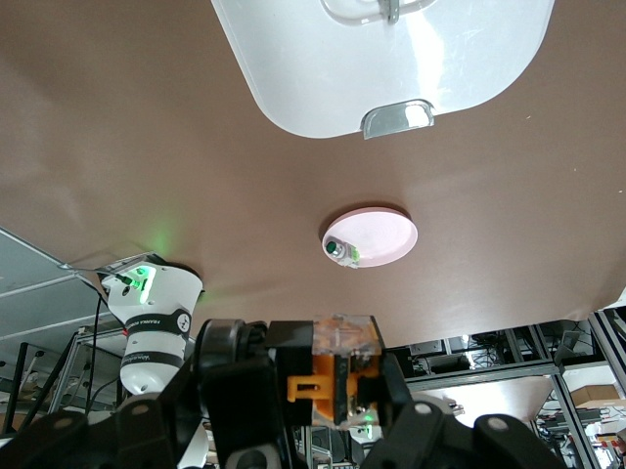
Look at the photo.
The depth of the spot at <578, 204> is 697mm.
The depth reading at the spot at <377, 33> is 278mm.
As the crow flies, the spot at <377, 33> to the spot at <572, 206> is 613mm.
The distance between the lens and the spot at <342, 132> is 350mm.
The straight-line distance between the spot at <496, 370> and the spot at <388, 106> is 1752mm.
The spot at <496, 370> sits 1730mm from the camera.
